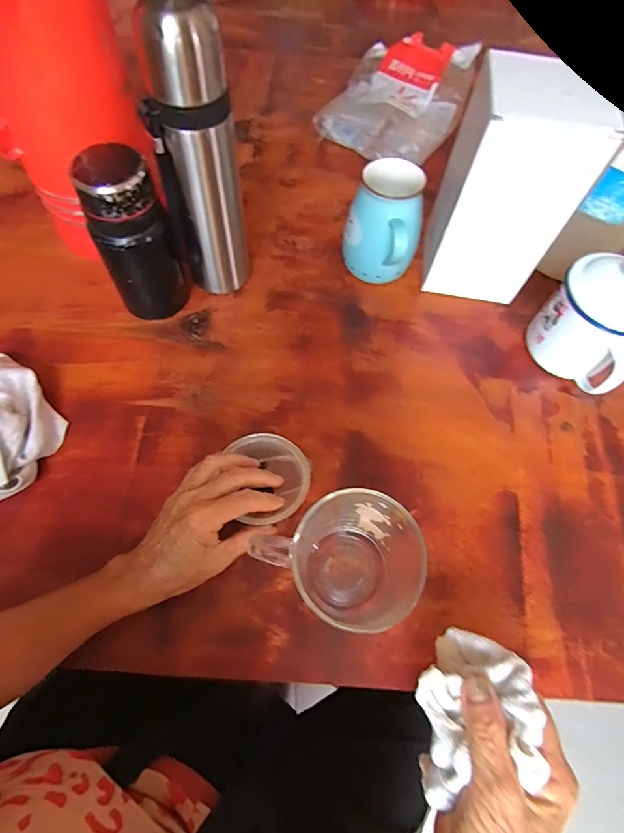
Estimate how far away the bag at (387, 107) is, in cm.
63.5
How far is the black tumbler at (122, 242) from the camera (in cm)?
42.6
